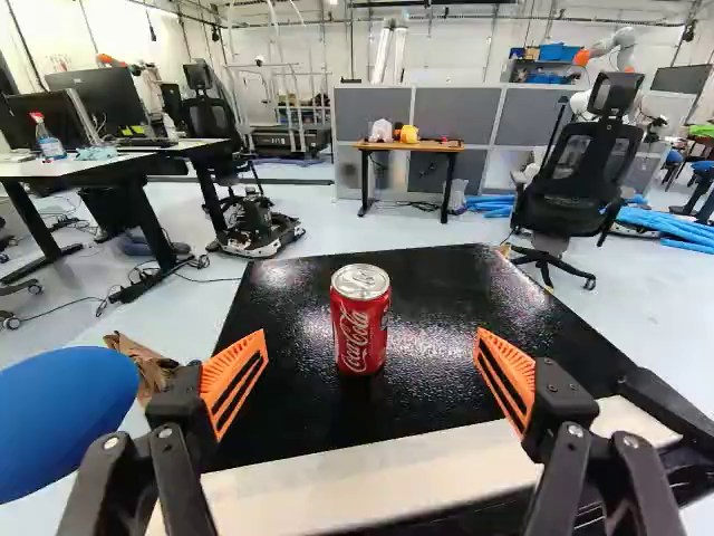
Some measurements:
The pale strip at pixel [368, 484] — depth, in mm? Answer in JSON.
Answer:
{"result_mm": 201}
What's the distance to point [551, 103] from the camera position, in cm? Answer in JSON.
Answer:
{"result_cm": 252.6}
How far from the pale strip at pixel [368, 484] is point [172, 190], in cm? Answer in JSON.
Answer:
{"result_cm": 464.7}
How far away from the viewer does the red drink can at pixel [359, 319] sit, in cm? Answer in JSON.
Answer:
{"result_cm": 23.7}
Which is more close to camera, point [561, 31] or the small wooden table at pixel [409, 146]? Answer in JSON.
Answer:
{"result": "small wooden table at pixel [409, 146]"}
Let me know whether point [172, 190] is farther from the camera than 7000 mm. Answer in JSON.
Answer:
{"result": false}
